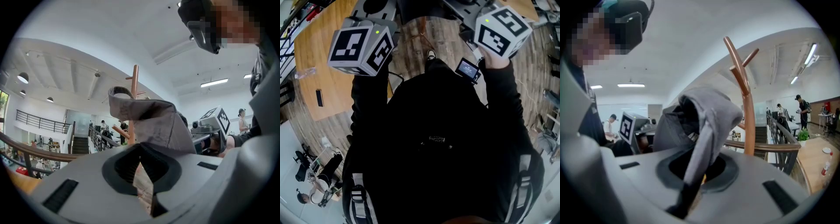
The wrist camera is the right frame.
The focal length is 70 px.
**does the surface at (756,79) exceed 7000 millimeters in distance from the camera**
no

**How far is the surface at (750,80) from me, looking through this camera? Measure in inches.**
Close to 140.0 inches.

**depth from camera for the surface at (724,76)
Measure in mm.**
Roughly 3651 millimeters from the viewpoint.

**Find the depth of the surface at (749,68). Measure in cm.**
258.0 centimeters from the camera.

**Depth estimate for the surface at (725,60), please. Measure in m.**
Estimated at 0.834 meters.

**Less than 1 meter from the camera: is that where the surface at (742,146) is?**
yes

